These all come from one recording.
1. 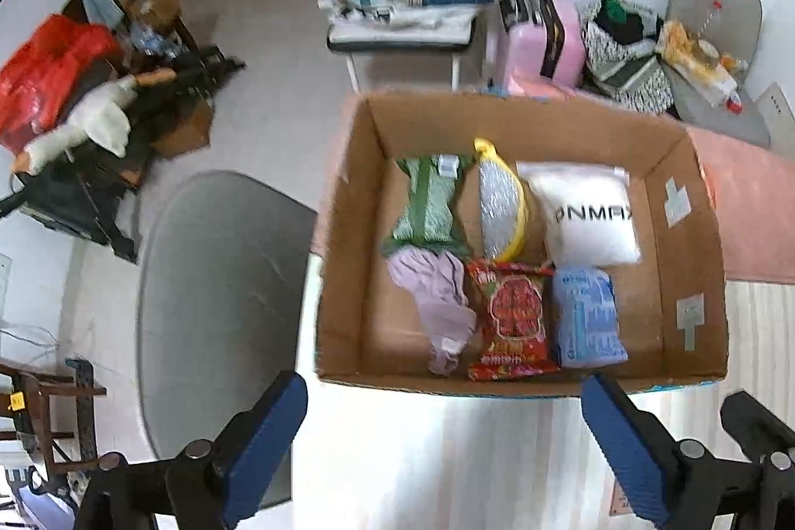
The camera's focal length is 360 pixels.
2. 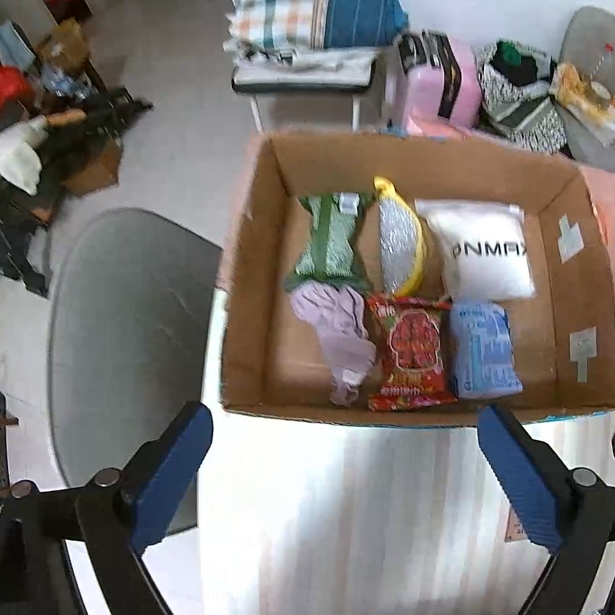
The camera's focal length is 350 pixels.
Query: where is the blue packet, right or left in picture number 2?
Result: right
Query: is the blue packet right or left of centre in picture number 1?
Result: right
